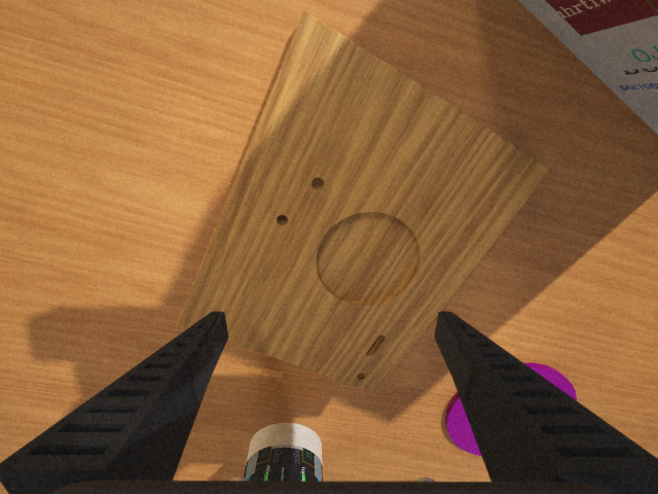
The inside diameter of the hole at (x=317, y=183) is 6 millimetres.
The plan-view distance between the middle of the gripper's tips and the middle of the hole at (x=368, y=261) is 25 millimetres.
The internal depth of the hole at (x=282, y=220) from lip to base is 8 millimetres.
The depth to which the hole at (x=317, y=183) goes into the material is 4 millimetres.
